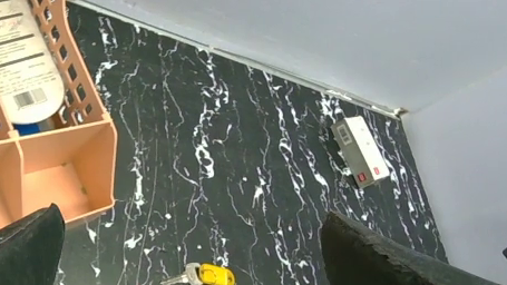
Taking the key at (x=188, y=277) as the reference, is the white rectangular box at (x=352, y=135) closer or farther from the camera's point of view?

farther

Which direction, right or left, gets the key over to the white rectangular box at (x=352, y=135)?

right

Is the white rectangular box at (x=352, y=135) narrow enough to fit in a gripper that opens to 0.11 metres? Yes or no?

yes

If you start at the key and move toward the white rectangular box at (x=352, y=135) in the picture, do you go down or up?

up

